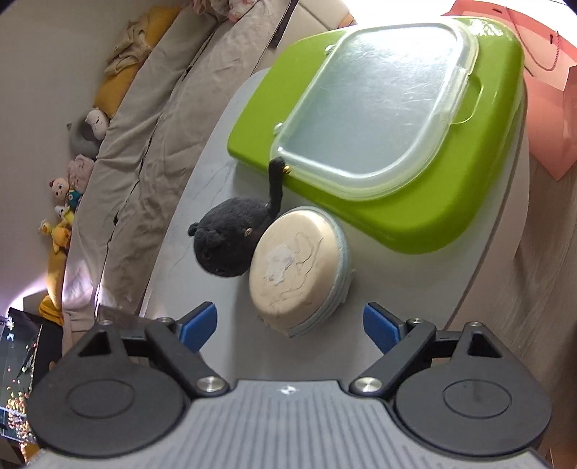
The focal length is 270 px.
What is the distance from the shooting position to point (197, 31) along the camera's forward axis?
3.389 feet

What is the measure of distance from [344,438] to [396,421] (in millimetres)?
12

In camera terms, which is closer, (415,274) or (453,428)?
(453,428)

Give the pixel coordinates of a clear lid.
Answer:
(375, 105)

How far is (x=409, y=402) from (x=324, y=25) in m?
1.254

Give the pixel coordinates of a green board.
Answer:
(415, 217)

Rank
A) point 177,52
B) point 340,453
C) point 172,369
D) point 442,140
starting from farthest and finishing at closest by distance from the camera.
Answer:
point 177,52
point 442,140
point 172,369
point 340,453

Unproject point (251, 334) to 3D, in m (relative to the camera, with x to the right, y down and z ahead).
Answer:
(-0.043, 0.107, 0.299)

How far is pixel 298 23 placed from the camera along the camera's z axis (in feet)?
2.745

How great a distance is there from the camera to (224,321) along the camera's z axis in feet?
1.113

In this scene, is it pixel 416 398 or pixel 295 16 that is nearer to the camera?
pixel 416 398

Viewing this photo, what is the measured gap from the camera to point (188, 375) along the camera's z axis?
0.059 metres

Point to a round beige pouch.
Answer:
[298, 274]

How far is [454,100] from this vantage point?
0.498 feet

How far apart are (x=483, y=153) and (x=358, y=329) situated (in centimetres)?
16.9

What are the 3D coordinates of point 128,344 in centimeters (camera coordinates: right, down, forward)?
(-5.5, 3.6, 7.6)

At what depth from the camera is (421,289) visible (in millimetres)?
185

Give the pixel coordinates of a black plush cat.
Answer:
(227, 244)

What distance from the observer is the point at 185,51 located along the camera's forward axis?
1061 millimetres

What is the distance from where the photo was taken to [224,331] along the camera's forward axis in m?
0.333

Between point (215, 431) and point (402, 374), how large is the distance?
0.049 m
